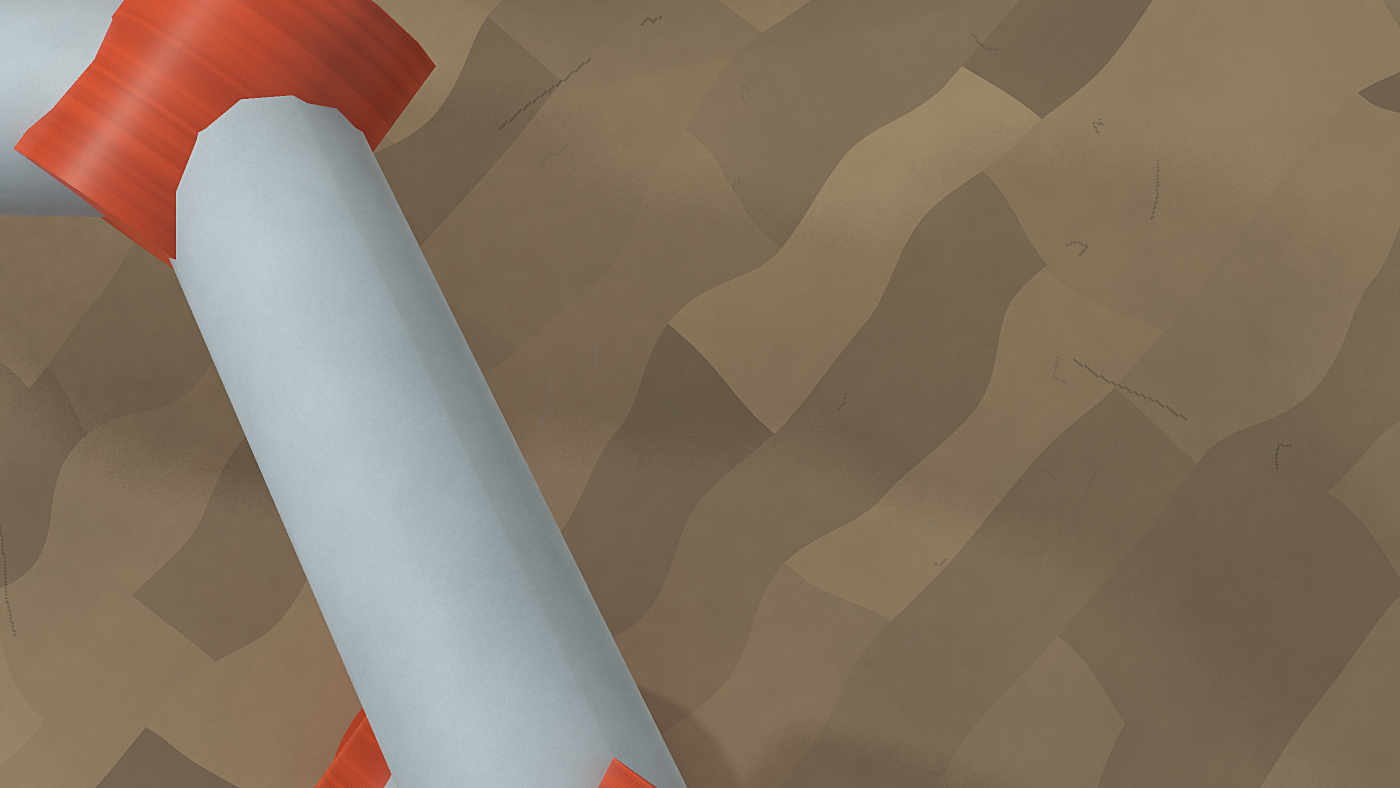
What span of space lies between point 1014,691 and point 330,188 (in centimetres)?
33.0

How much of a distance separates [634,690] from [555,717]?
0.029 meters

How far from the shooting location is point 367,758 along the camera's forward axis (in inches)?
31.16

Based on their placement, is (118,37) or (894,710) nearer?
(118,37)

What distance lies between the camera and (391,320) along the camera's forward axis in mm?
676

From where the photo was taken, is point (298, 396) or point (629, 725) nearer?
point (629, 725)

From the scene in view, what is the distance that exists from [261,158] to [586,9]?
0.898ft

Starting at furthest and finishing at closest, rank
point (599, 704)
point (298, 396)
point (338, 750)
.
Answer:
point (338, 750) → point (298, 396) → point (599, 704)

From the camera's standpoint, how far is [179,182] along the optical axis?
2.325 ft

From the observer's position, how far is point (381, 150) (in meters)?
0.951

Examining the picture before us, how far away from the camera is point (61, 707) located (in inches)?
36.53

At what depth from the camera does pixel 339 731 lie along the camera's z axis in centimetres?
92.6

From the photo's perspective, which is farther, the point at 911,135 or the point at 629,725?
the point at 911,135

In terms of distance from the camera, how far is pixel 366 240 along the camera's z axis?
2.266ft

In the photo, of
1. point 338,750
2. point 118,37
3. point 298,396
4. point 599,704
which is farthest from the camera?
point 338,750

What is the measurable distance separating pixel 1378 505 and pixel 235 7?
420 millimetres

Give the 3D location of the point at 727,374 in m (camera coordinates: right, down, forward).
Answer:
(0.009, -0.006, 0.940)

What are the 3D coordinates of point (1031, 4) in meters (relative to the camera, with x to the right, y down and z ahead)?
(0.110, -0.129, 0.955)

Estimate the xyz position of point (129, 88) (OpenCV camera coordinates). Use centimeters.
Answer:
(-14.1, -7.5, 71.3)

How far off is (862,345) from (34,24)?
312mm

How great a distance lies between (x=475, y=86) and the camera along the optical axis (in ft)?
3.128

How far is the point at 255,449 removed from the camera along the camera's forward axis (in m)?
0.684

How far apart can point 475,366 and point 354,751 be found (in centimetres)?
15.6
